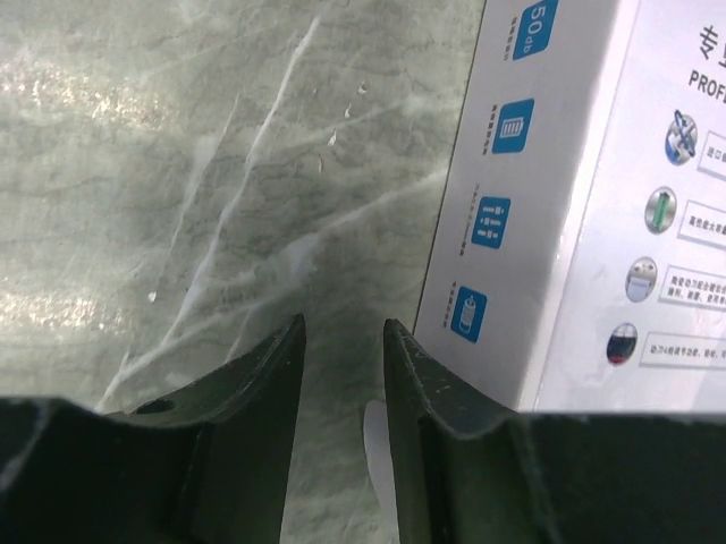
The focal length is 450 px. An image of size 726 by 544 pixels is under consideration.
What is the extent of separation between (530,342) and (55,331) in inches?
5.26

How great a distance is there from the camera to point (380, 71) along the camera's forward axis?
0.147 meters

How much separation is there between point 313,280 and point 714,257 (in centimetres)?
12.9

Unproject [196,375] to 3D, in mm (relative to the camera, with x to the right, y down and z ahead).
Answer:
(-54, 33, 145)

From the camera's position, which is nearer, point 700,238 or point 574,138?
point 574,138

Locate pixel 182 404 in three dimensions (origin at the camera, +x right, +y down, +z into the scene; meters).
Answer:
(-0.031, 0.022, 0.076)

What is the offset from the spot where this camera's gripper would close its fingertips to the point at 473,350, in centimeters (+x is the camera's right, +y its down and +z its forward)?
(4.0, 0.6, -1.3)

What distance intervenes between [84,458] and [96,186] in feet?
0.349

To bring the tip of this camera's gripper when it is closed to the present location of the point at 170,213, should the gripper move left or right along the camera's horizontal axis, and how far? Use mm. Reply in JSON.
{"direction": "left", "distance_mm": 51}

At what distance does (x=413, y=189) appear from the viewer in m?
0.161

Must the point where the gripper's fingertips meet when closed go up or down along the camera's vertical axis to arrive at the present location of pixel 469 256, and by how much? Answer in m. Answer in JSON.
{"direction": "up", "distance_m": 0.024}

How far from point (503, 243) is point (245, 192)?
3.15 inches

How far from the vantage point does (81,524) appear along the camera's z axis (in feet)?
0.126

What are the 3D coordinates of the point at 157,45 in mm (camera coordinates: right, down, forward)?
(-56, -63, 121)

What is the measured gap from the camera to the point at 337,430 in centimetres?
17.0

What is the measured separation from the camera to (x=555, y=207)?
0.114 meters

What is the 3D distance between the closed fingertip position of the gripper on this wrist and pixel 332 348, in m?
0.016

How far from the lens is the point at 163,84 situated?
0.124 metres

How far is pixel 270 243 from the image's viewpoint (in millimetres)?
145

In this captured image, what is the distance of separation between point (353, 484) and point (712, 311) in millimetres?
144

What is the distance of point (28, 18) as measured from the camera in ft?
0.361

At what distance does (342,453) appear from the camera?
6.83 inches

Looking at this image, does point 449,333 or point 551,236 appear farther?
point 449,333

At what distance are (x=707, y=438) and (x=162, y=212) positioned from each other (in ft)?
0.437

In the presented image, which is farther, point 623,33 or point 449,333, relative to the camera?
point 449,333
